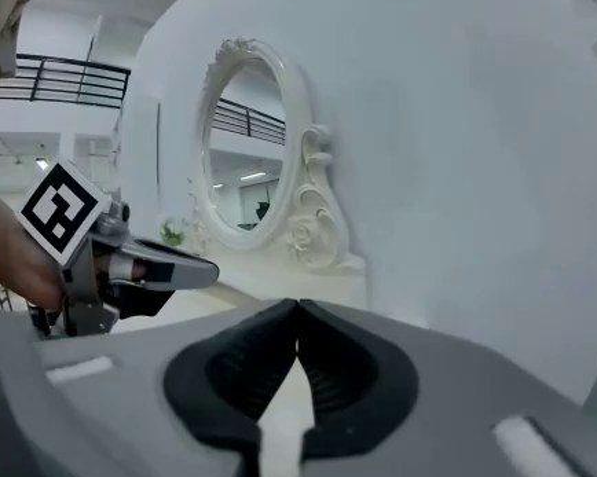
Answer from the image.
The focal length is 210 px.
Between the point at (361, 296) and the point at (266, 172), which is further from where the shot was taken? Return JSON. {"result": "point at (266, 172)"}
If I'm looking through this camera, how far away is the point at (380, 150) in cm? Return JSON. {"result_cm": 38.7}
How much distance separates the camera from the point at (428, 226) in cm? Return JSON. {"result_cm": 36.2}
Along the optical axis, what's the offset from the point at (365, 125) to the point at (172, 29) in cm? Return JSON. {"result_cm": 65.3}
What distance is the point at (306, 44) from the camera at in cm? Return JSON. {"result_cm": 42.2}
